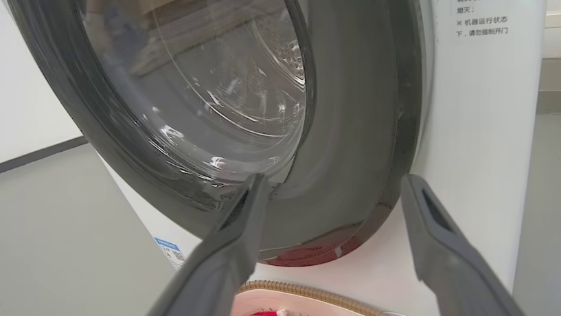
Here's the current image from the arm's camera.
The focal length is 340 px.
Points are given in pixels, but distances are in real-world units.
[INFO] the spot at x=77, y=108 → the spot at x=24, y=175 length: 59.7 inches.
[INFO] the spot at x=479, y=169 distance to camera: 9.4 inches.
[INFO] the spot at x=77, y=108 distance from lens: 18.2 inches.
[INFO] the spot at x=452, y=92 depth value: 8.6 inches.
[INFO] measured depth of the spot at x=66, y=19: 15.9 inches.
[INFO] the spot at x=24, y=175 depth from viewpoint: 65.5 inches.
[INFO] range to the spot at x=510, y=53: 7.4 inches.
